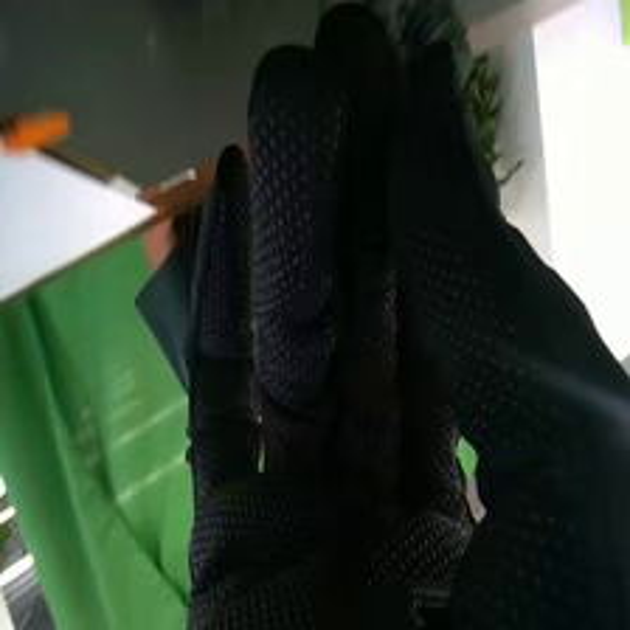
Looking through the camera, the green sprig located at (x=485, y=105) is about 251.8 cm away.
Along the camera's viewing axis, the point at (x=127, y=313) is 114.7 cm out.
The range offset of the point at (x=35, y=518) beyond the point at (x=187, y=29) is 98.4 cm.
The range from the camera to the point at (x=513, y=77) is 233.2 cm.
The depth of the point at (x=119, y=271) is 113.0 cm.
